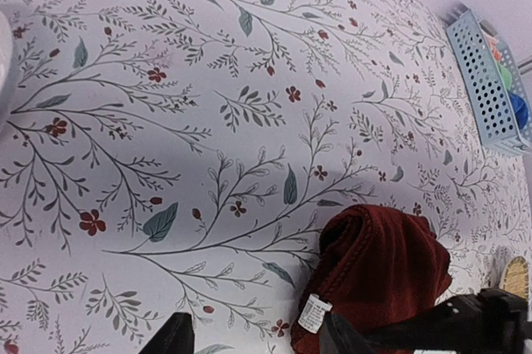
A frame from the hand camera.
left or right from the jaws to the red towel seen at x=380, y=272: right
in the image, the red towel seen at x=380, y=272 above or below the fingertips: above
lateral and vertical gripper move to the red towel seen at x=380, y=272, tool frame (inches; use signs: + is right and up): (3.6, -2.5)
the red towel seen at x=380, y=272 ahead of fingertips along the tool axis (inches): 3.4
